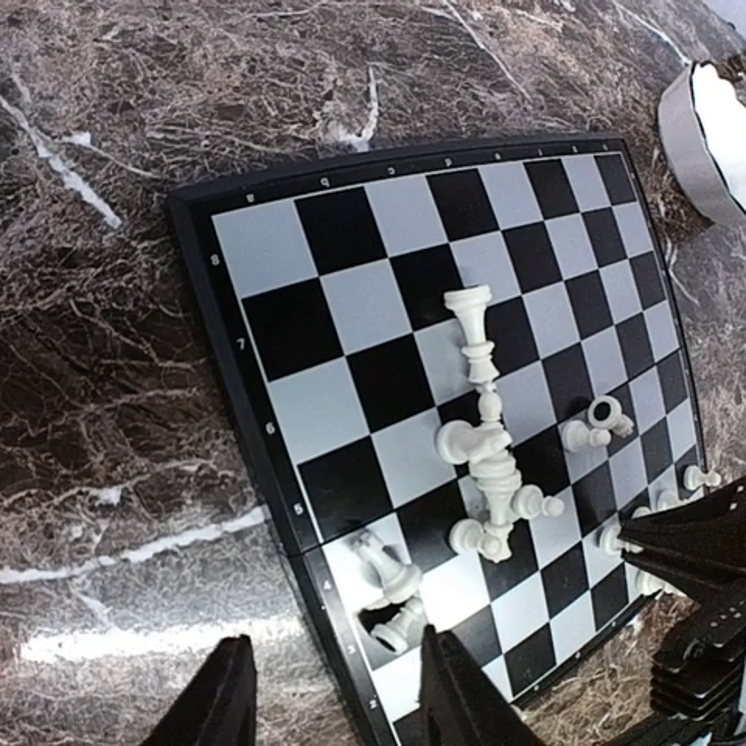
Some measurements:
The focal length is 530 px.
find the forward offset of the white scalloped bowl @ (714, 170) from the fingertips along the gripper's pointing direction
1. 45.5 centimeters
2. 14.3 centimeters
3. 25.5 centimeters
3. 25.5 centimeters
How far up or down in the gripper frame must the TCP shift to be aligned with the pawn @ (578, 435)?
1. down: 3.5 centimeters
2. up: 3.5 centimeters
1. down: 3.5 centimeters
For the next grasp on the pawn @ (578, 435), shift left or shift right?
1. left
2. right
2. right
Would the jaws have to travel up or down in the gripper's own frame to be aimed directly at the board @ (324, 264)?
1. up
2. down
1. up
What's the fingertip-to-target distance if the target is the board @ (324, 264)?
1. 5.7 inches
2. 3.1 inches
1. 5.7 inches
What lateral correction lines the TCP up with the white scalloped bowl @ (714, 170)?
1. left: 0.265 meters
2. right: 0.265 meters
2. right: 0.265 meters
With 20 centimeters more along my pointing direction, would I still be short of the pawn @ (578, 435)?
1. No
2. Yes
1. No
